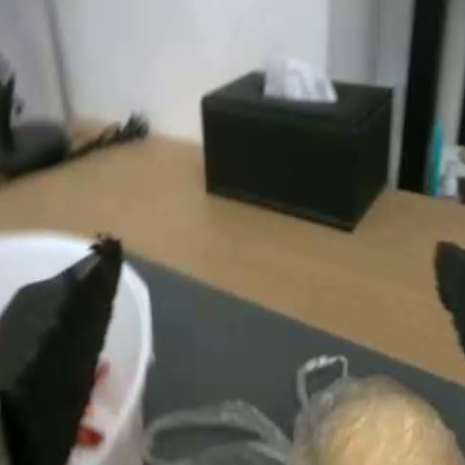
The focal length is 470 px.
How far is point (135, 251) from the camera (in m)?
0.51
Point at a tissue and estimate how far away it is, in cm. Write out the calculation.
Position in the image: (293, 79)
Edge pixels: (265, 77), (331, 83)
Span in pixels = sqrt((331 - 265)**2 + (83 - 77)**2) = 66 px
True span ~ 8.0 cm
Distance = focal length * true span / span in pixels = 470 * 8.0 / 66 = 57.0 cm
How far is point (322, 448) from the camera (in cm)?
25.8
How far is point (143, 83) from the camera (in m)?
0.77
